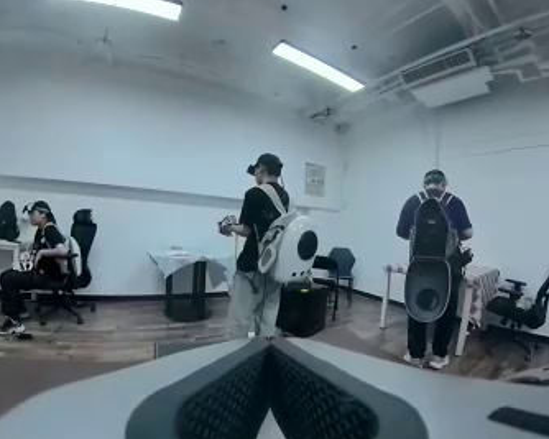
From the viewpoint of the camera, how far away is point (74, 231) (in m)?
2.505

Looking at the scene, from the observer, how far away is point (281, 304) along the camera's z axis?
9.252 ft

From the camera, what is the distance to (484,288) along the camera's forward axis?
7.241ft

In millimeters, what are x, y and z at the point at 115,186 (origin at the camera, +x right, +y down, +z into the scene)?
(-2204, -450, 3090)

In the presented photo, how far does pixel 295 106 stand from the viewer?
4.270 m

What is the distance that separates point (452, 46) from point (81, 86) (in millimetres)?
4755

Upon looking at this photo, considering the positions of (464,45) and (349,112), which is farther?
(349,112)

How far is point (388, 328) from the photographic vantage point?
2.971 metres

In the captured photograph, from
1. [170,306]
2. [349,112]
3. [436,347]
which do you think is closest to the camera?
[436,347]

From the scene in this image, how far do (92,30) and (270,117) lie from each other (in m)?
3.081

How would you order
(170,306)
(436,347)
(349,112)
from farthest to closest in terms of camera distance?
(349,112), (170,306), (436,347)

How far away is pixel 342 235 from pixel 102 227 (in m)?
4.217

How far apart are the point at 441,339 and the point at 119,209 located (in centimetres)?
409.6

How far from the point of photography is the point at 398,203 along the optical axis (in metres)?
3.964

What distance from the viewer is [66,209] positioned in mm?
2761

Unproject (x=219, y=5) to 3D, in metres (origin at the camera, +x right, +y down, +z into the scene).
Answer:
(-0.639, -2.539, 2.359)

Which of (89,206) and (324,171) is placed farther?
(324,171)

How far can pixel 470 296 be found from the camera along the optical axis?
81.24 inches

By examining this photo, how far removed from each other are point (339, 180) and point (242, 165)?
2152 millimetres

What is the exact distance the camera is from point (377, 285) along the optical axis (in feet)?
13.752

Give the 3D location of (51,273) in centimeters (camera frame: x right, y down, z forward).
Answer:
(-242.8, 61.4, 214.7)

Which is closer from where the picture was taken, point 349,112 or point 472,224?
point 472,224

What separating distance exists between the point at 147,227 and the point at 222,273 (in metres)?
1.340
